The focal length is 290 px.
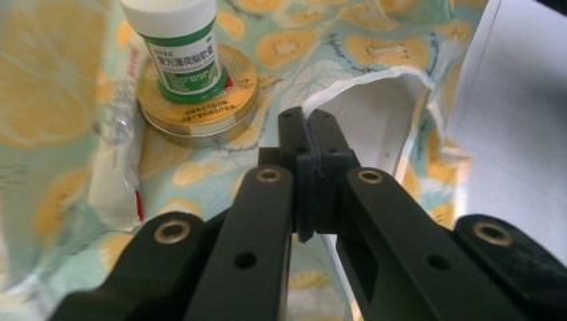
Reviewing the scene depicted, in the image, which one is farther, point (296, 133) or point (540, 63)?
point (540, 63)

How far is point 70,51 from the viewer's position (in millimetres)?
201

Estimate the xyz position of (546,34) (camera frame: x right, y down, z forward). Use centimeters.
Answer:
(28.8, -13.9, 31.6)

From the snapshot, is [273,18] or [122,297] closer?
[122,297]

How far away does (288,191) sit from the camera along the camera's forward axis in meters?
0.07

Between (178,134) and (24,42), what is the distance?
0.12 m

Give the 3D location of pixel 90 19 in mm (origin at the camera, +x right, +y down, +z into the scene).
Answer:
(-143, -104, 212)

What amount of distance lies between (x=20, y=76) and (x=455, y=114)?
0.32 m

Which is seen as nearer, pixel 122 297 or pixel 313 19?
pixel 122 297

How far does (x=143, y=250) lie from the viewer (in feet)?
0.19

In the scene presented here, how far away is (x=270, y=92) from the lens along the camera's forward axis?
0.710ft

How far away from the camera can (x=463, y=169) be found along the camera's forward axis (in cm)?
21.9

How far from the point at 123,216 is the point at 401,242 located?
6.24 inches

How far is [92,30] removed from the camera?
21.0 centimetres

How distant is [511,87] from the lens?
0.898 ft

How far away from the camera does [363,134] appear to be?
0.22 metres

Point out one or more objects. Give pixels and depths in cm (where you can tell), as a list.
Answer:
- white bottle (181, 46): 13.7 cm
- round gold tin (201, 114): 17.4 cm
- clear plastic packet (117, 166)

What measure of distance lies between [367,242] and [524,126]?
27.7cm
